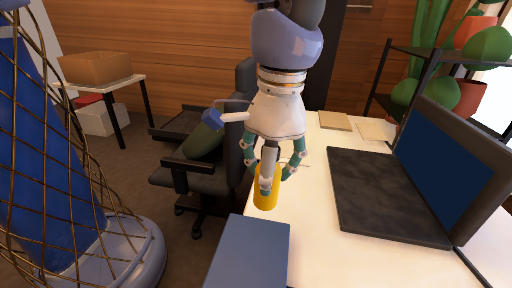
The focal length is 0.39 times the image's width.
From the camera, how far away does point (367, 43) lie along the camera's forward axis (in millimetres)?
2142

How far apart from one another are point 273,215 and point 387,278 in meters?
0.328

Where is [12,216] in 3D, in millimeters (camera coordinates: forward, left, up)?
(763, 877, -261)

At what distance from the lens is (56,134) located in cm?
85.3

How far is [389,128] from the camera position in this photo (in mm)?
1282

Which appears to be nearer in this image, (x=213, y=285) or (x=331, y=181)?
(x=213, y=285)

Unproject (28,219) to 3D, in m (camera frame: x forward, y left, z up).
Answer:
(0.802, 0.861, -0.286)

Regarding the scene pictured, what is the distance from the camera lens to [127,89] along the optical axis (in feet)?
9.718

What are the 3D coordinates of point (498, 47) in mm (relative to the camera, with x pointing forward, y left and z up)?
(835, -956, 380)

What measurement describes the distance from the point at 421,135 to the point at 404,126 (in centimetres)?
14.3

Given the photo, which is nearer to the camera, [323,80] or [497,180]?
[497,180]

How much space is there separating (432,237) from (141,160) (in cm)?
223.4

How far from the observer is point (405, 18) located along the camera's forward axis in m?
1.994

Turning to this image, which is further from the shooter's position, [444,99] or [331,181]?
[444,99]

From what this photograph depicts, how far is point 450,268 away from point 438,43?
6.245ft

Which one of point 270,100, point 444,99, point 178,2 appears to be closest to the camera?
point 270,100

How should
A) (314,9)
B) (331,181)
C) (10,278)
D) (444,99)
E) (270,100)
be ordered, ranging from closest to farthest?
1. (314,9)
2. (270,100)
3. (331,181)
4. (444,99)
5. (10,278)

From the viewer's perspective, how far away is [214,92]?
2735 mm

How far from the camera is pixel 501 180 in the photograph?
0.472m

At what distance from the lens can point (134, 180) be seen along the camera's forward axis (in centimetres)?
185.8

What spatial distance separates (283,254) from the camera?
1.721 feet

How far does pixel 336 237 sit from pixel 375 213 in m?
0.161

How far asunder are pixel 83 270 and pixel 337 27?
199.8cm
